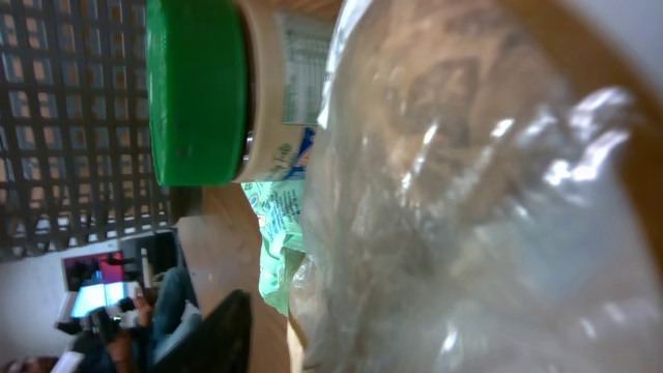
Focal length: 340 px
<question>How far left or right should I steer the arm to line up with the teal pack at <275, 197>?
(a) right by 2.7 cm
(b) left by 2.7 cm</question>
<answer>b</answer>
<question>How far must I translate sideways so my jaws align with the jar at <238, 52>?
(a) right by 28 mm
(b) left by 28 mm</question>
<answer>b</answer>
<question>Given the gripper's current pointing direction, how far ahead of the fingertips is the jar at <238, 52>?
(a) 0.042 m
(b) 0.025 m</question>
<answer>a</answer>
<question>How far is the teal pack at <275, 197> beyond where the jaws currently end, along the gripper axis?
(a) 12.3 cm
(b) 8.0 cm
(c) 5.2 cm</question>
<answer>b</answer>
